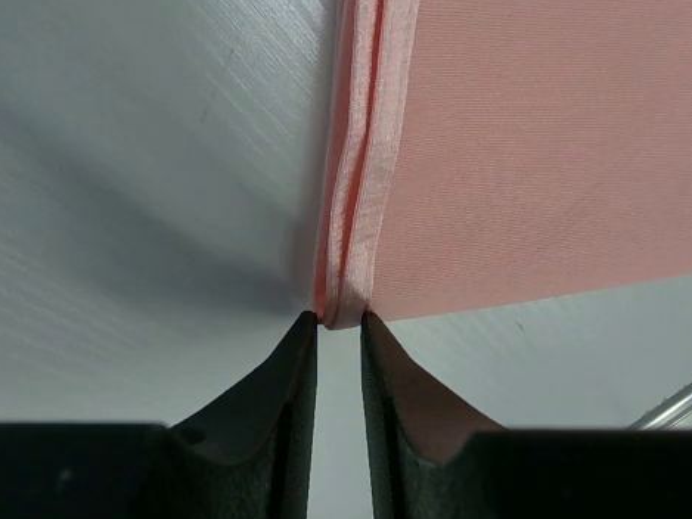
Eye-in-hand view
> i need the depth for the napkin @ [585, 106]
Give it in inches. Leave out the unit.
5.7
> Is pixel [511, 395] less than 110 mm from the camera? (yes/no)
no
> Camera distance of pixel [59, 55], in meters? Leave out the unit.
0.100
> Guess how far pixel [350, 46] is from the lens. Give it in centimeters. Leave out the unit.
11.5
